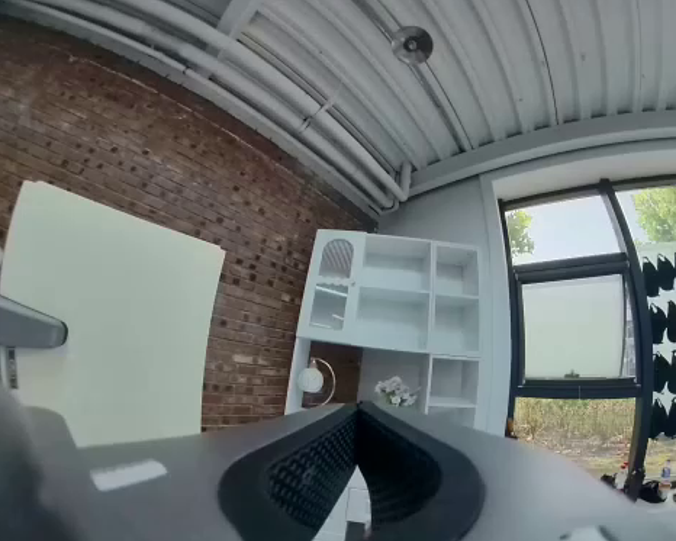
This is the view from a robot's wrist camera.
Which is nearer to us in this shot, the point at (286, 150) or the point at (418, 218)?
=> The nearer one is the point at (286, 150).
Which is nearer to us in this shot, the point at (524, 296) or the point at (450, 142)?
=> The nearer one is the point at (524, 296).
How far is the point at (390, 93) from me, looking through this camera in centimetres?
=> Estimated at 133 cm.
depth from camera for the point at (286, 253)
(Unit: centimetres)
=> 141 cm or so.
